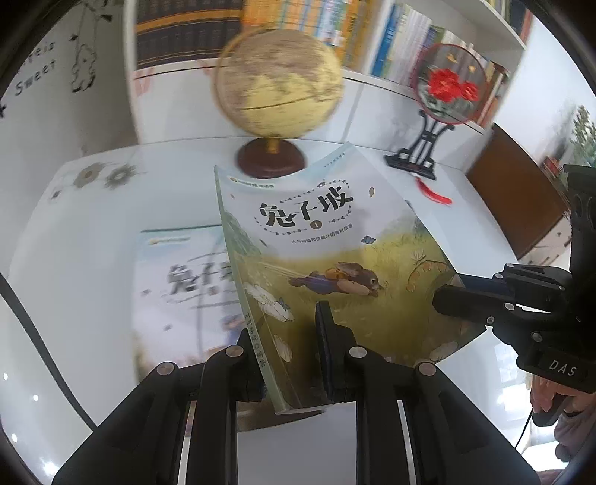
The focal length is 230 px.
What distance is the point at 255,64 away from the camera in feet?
0.70

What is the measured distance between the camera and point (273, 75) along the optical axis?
219 mm

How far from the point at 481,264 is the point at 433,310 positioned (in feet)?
1.33

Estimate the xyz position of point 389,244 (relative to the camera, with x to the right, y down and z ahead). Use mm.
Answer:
(71, -3, 163)

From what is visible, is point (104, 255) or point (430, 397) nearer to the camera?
point (430, 397)

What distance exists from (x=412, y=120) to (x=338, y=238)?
521 millimetres

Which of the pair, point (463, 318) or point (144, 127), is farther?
point (144, 127)

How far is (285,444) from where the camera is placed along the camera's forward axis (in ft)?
0.57

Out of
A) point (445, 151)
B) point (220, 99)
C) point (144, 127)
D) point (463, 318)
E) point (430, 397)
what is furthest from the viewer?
point (445, 151)

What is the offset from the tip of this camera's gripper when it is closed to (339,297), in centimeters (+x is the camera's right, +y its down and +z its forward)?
(2.9, -0.2, 1.8)

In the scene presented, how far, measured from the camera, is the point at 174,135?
42.1 centimetres

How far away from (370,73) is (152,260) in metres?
0.56

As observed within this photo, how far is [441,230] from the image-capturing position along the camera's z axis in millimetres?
408

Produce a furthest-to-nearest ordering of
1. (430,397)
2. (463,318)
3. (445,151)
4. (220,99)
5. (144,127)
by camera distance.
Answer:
(445,151) > (144,127) > (220,99) > (463,318) > (430,397)

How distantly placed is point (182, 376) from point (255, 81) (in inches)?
11.77

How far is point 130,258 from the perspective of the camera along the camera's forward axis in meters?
0.26

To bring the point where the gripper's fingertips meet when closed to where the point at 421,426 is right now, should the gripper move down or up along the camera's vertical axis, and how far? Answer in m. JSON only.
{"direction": "down", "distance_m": 0.018}

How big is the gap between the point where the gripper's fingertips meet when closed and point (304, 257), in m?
0.04

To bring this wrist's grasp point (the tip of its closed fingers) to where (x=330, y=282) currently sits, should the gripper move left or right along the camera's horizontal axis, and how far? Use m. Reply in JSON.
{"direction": "right", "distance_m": 0.024}

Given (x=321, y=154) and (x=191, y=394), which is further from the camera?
(x=321, y=154)

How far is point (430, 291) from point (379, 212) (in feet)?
0.25

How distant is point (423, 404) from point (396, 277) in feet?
0.36

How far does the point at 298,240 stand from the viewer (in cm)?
16.6

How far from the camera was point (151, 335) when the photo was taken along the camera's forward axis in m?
0.17

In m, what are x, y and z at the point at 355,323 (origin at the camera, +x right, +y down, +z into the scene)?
(0.039, 0.048, 0.139)

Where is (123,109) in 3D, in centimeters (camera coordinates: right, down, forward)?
(-38.4, -30.9, 33.1)

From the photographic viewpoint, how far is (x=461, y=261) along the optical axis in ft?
1.21
